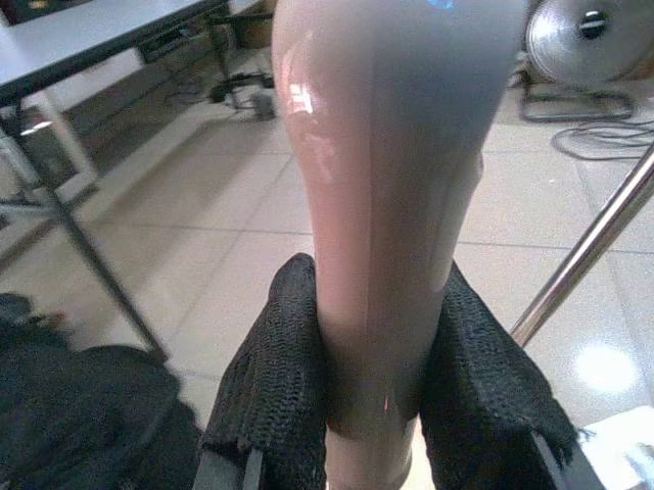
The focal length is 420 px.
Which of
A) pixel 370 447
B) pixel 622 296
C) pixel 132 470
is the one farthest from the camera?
pixel 622 296

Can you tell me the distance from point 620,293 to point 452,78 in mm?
1085

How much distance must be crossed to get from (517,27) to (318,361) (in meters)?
0.061

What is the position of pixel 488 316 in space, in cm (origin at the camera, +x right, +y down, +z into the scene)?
(2.7, 1.2, 7.1)

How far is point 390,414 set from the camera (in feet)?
0.244

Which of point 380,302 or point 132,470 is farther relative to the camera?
point 132,470

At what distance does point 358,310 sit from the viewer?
2.32 inches

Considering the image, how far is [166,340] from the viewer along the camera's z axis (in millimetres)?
1044

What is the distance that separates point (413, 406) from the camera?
0.249 feet

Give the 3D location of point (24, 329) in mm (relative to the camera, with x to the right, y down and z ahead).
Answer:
(-672, 179, 906)

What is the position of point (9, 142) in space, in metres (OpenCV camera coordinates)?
(-0.505, -0.165, 0.649)

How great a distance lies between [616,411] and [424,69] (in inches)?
35.89

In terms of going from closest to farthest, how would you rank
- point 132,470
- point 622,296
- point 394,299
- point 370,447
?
point 394,299, point 370,447, point 132,470, point 622,296

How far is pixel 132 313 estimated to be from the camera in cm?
88.6

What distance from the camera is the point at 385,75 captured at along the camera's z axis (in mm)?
61

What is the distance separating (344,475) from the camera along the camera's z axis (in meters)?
0.092

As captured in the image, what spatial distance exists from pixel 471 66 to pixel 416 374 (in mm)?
49

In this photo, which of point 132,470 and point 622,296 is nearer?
point 132,470

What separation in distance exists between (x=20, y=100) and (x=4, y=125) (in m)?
0.075

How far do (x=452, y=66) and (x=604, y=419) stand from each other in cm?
89.4

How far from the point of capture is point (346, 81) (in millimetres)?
62

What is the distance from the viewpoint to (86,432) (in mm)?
607

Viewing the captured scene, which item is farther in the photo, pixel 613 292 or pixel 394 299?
pixel 613 292
